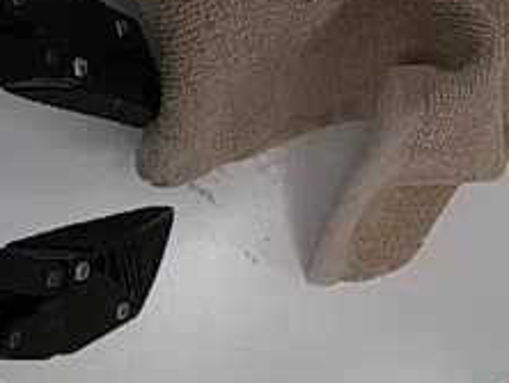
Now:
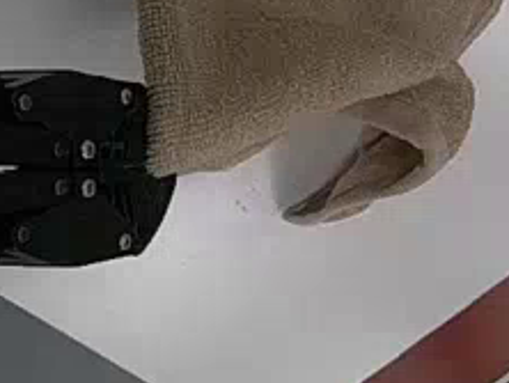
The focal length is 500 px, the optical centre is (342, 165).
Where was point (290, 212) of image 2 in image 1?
[310, 267]
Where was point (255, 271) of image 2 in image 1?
[269, 333]
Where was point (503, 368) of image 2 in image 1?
out of view
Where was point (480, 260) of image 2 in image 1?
out of view
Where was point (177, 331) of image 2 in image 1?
out of view
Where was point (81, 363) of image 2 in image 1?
hidden
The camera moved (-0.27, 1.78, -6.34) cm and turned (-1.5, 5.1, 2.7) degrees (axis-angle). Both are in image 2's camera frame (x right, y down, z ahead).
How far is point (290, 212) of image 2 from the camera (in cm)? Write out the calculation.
Same point in image 1: (310, 267)
Lens distortion: small
Without the rotation = (310, 267) rotated by (1.5, -5.1, -2.7) degrees = (270, 257)
Parallax in y = 257 - 212 = 45 px
Pixels from centre = 257 - 165 = 92 px
Depth = (focal length × move down - pixels from centre × move ahead) / parallax = (500 × 1.78 - 92 × (-6.34)) / 45 = (890 - (-583.28)) / 45 = 1473.28 / 45 = 32.7 cm
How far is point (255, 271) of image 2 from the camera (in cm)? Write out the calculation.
Same point in image 1: (269, 333)
Lens distortion: small
Without the rotation = (269, 333) rotated by (1.5, -5.1, -2.7) degrees = (231, 325)
Parallax in y = 325 - 271 = 54 px
Pixels from centre = 325 - 165 = 160 px
Depth = (focal length × move down - pixels from centre × move ahead) / parallax = (500 × 1.78 - 160 × (-6.34)) / 54 = (890 - (-1014.4)) / 54 = 1904.4 / 54 = 35.3 cm
